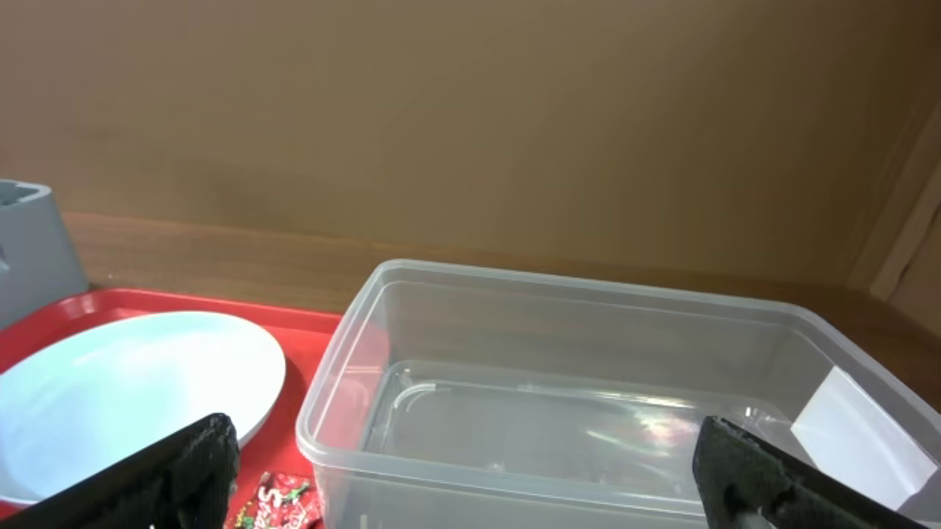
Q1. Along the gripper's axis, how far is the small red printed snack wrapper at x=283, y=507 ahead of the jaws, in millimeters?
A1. 109 mm

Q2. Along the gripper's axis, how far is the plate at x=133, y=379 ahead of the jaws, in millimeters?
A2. 208 mm

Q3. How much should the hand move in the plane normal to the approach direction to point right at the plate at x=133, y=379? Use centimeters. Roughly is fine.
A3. left: 25 cm, down: 15 cm

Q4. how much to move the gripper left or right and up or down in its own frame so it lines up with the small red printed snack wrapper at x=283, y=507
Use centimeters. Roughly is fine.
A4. left: 10 cm, down: 16 cm

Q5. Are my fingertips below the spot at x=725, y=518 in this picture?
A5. no

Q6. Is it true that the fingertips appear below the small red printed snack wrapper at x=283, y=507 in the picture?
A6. no

